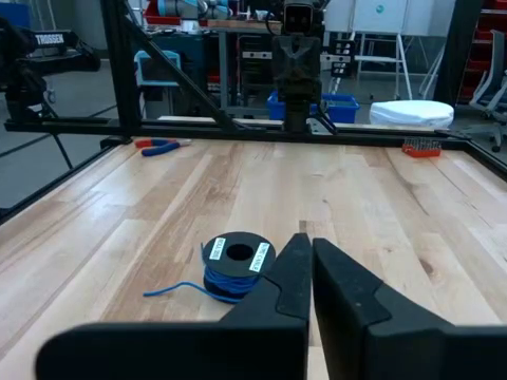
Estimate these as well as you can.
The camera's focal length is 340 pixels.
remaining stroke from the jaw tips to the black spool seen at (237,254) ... 7.5 inches
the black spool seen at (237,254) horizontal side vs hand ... left
